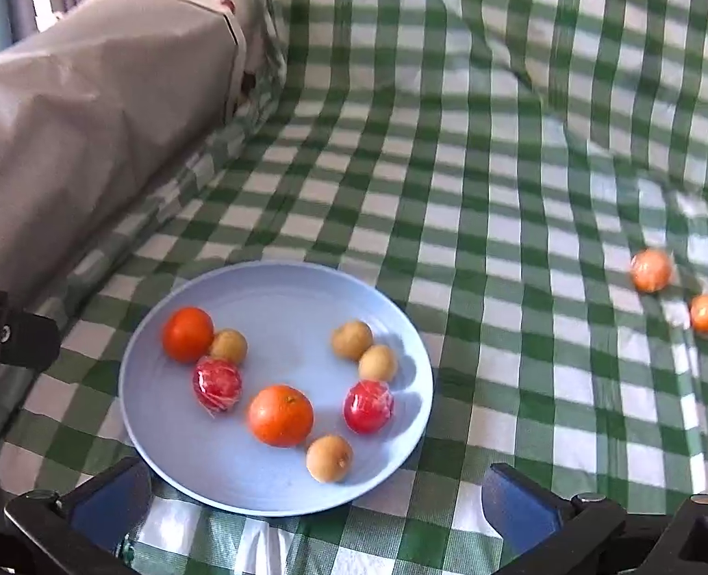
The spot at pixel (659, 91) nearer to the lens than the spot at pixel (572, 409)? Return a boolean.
false
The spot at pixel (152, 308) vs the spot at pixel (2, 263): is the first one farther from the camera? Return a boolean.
true
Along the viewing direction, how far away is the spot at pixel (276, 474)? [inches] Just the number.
10.9
